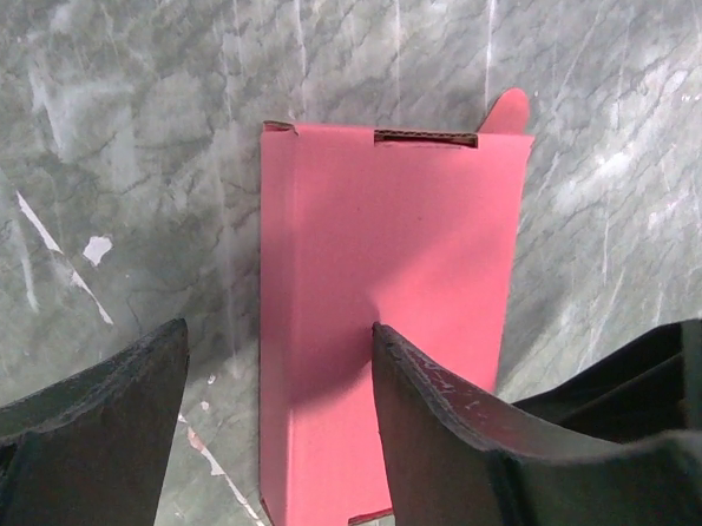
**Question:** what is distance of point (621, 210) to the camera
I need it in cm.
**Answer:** 24.9 cm

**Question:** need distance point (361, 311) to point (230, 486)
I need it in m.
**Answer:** 0.081 m

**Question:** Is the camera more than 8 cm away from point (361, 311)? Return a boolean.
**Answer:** True

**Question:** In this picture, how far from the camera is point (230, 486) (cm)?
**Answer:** 17.1 cm

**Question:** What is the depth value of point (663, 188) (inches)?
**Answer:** 10.3 in

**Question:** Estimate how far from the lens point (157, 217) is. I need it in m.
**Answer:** 0.137 m

